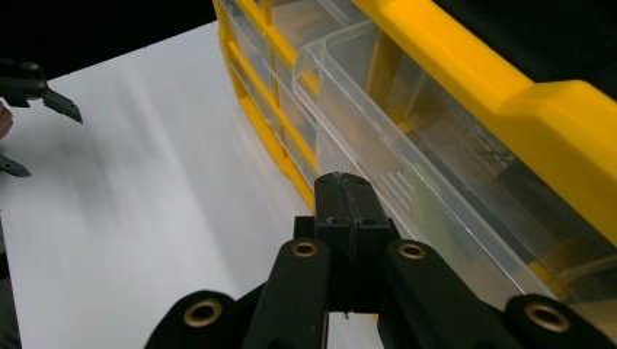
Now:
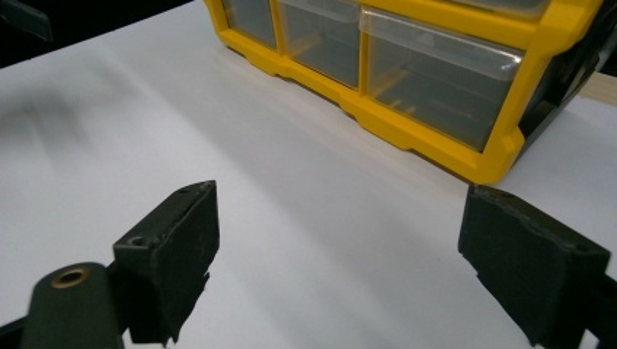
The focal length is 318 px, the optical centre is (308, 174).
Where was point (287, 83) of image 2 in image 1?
[284, 177]
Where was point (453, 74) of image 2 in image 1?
hidden
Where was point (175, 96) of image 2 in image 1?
[189, 165]
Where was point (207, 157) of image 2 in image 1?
[205, 252]
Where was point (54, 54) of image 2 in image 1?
[88, 70]
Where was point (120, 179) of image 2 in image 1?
[136, 255]
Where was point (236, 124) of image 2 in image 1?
[233, 218]
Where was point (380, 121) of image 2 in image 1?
hidden
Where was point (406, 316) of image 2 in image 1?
out of view
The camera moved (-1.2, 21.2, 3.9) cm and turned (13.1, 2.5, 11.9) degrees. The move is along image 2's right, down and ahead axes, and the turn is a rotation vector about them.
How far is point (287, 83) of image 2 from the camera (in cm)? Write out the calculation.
In image 1: (284, 177)
Lens distortion: small
With the camera's turn undone = (284, 177) rotated by (-13.1, -2.5, -11.9) degrees = (278, 257)
Parallax in y = 257 - 83 = 174 px
Pixels from centre = 257 - 174 = 83 px
Depth = (focal length * move down - pixels from centre * move ahead) / parallax = (318 * 21.2 - 83 * 3.9) / 174 = (6741.6 - 323.7) / 174 = 6417.9 / 174 = 36.9 cm
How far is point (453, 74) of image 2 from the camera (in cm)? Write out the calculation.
In image 1: hidden, so can't triangulate
Estimated depth ~ 21.6 cm
